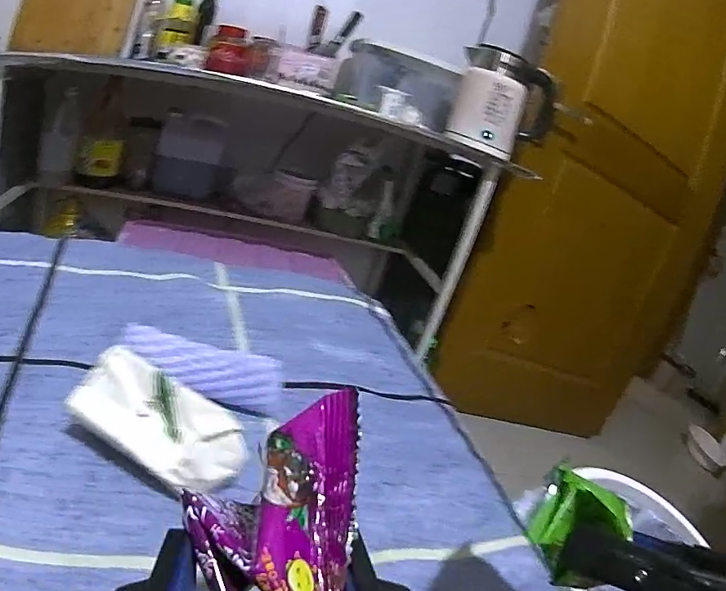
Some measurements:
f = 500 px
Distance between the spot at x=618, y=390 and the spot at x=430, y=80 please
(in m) 1.197 meters
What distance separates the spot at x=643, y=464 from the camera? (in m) 1.699 meters
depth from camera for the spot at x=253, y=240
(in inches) 49.5 inches
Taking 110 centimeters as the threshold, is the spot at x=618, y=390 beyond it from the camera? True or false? true
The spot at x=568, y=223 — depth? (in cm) 129.7 centimeters
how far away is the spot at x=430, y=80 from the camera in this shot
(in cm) 116.9 centimeters
